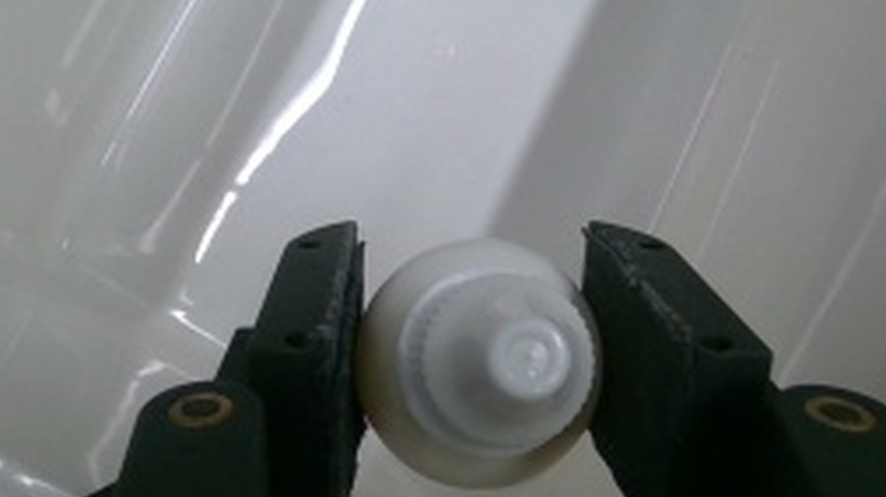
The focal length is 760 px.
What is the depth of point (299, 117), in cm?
22.4
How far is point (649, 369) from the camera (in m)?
0.082
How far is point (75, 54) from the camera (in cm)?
22.8
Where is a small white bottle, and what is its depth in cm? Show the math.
Pixel: (474, 344)
Opposite edges: (478, 239), (478, 484)
Span in the image = 484 - 239 = 245 px
Physical span ≈ 2.8 cm
Distance from the camera = focal length · physical span / span in the image = 760 · 2.8 / 245 = 8.7 cm
